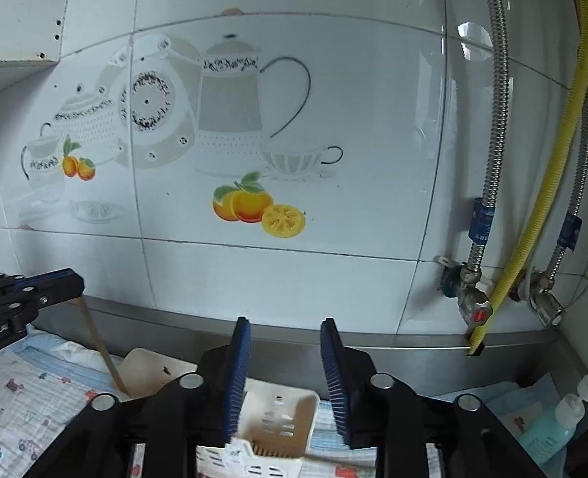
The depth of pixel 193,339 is 14 in.
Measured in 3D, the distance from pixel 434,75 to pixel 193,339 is 16 in.
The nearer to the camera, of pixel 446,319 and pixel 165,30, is pixel 165,30.
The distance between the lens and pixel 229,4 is 9 in.
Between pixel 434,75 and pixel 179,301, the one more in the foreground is pixel 434,75.
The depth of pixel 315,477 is 10 in.
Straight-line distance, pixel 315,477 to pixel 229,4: 21 in.
